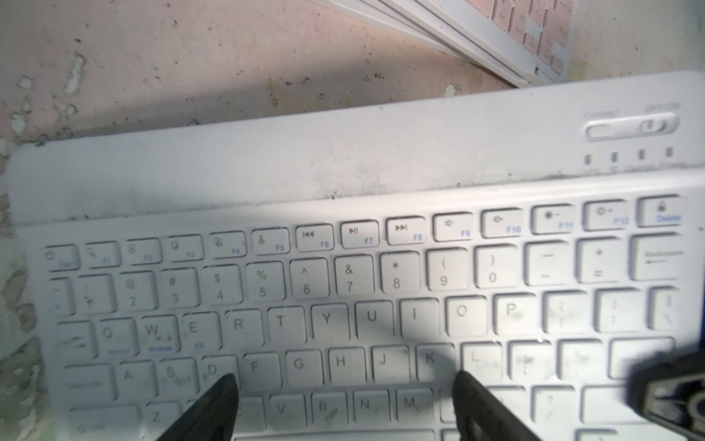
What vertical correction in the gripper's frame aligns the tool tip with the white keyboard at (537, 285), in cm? Shift 3.0 cm up.
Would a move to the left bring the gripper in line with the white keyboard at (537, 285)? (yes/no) no
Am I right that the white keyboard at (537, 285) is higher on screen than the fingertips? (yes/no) Yes.
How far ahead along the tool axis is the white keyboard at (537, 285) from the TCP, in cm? 0.9 cm from the fingertips.
